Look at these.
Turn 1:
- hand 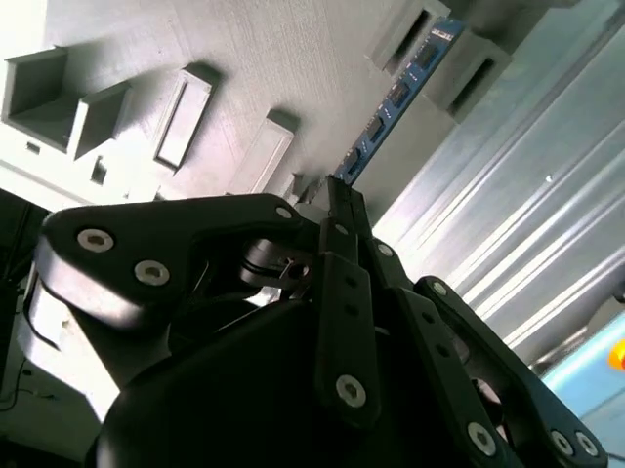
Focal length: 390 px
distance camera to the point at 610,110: 20.7cm
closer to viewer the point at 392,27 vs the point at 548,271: The point at 392,27
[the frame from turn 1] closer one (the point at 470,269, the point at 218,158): The point at 218,158
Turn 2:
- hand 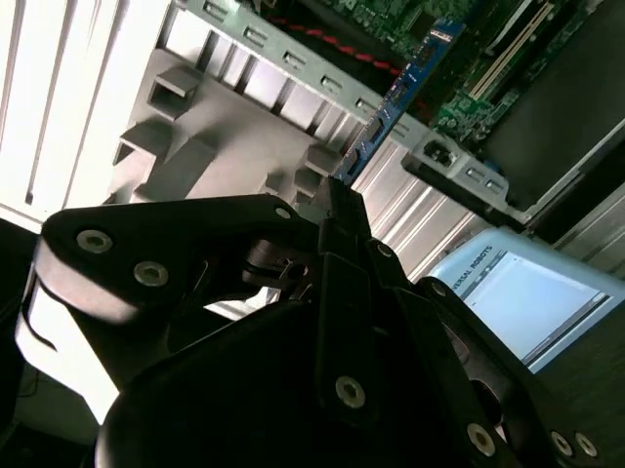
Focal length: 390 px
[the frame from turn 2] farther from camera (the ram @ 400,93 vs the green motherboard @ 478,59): The green motherboard
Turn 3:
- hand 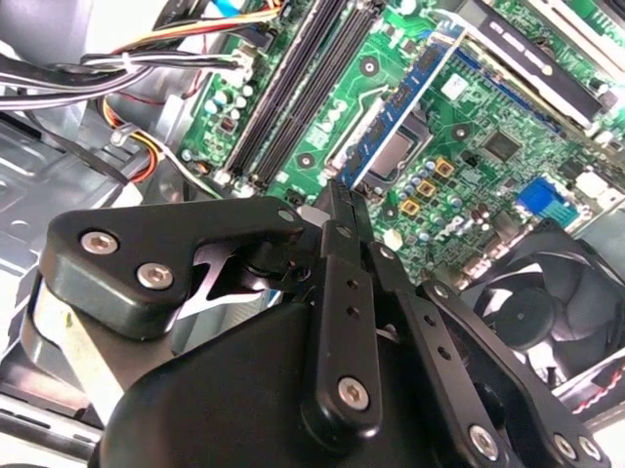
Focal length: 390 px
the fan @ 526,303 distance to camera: 21.5cm
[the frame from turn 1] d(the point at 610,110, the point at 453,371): 20.6cm
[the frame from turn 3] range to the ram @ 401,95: 17.8cm
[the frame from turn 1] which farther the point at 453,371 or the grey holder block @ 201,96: The grey holder block @ 201,96
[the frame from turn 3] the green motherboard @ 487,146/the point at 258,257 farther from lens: The green motherboard @ 487,146
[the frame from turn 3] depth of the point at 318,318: 8.0cm
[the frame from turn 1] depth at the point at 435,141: 21.4cm
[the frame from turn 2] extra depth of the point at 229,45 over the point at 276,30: 16.1cm
